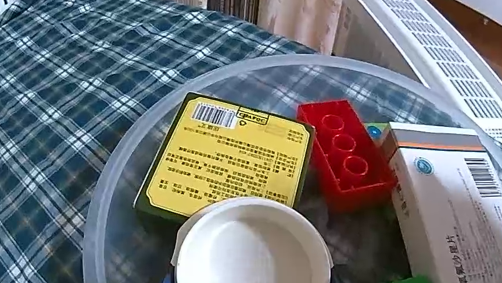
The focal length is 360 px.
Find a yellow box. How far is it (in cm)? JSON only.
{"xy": [226, 162], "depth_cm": 15.3}
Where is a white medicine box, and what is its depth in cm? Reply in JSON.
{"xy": [459, 214], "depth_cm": 14.5}
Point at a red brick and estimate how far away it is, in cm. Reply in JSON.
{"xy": [345, 156], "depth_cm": 17.9}
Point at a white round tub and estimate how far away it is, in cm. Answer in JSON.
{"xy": [250, 266], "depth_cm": 11.6}
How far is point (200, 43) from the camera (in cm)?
26.6
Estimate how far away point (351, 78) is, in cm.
21.6
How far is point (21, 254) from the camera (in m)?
0.156
